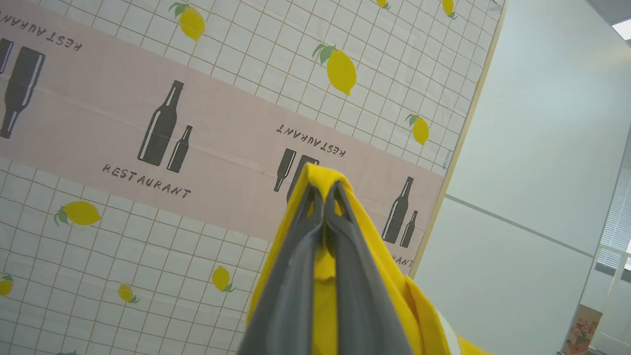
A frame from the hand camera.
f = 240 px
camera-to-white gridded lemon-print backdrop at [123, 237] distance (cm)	48.2
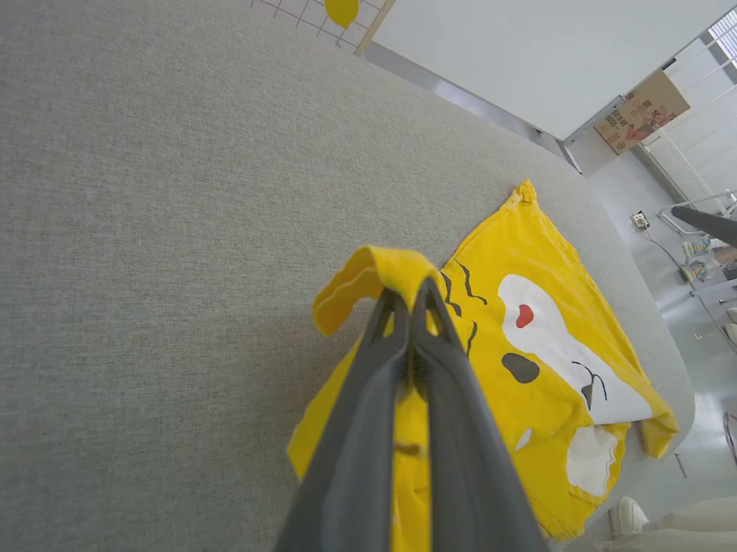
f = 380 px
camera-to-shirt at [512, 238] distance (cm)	35.7
